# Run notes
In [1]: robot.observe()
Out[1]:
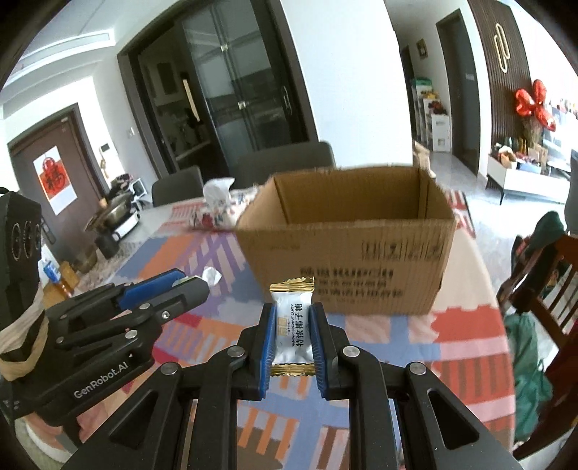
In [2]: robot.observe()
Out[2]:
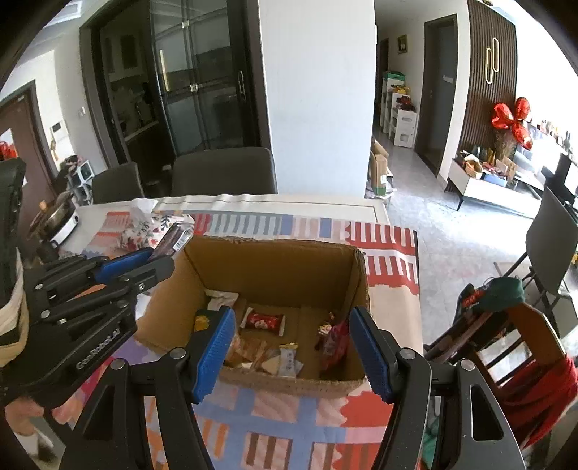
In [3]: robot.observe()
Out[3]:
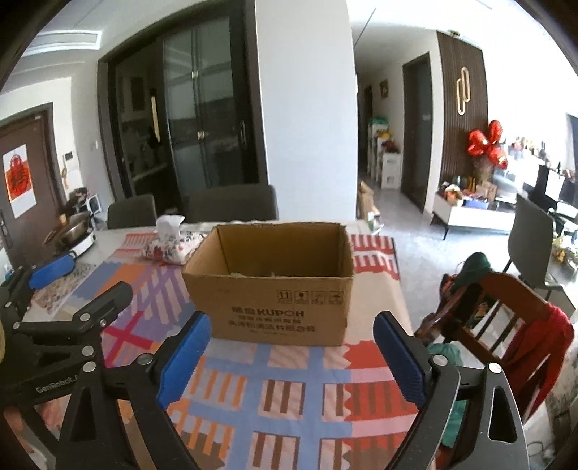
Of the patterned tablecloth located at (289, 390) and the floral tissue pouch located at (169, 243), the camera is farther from the floral tissue pouch.
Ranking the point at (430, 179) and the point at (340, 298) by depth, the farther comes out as the point at (430, 179).
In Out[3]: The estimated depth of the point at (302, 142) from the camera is 51.5 inches.
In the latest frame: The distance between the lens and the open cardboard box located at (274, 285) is 10.5 inches.
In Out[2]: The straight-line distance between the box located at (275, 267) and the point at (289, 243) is 1.8 inches.
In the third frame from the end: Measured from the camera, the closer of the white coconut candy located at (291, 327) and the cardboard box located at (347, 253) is the white coconut candy.
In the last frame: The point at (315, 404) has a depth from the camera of 9.9 inches.
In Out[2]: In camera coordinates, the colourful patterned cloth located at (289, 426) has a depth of 8.9 inches.
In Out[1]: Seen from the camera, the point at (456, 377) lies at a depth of 6.8 inches.
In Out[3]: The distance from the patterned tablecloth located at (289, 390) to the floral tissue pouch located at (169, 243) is 19.3 inches.
